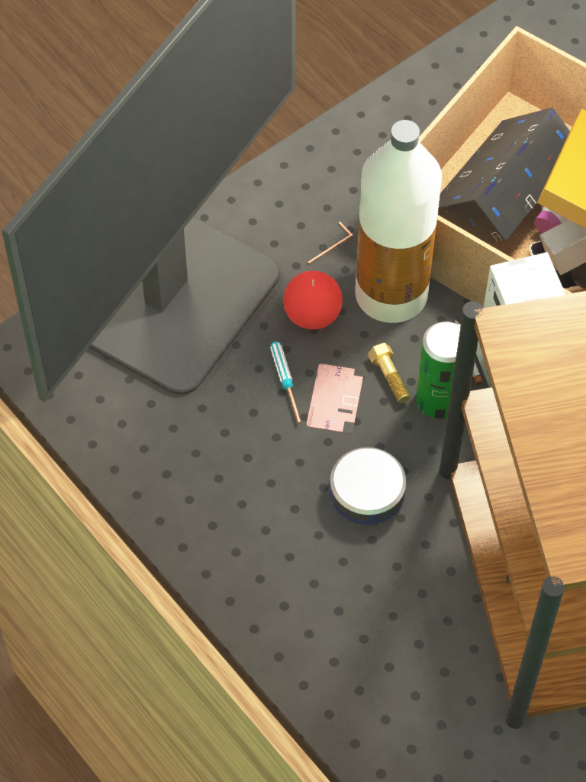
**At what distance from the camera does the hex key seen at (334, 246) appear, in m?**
2.34

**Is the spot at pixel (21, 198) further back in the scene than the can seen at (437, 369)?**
Yes

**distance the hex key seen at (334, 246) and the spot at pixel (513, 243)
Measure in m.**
0.22

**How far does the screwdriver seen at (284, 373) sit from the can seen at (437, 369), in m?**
0.20

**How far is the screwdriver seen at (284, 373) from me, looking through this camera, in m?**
2.23

